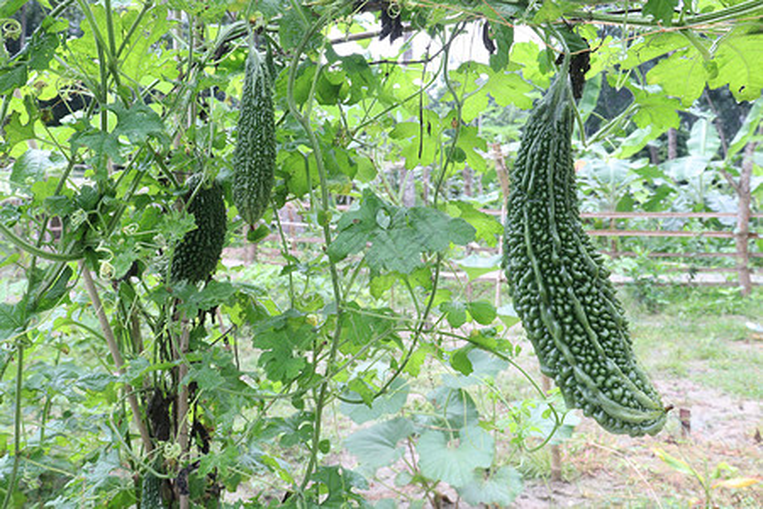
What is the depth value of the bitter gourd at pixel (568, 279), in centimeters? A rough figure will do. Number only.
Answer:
68
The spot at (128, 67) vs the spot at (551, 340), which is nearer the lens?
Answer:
spot at (551, 340)
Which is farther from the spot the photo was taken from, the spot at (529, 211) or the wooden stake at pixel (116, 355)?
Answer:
wooden stake at pixel (116, 355)
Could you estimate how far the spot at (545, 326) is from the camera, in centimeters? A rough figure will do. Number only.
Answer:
68
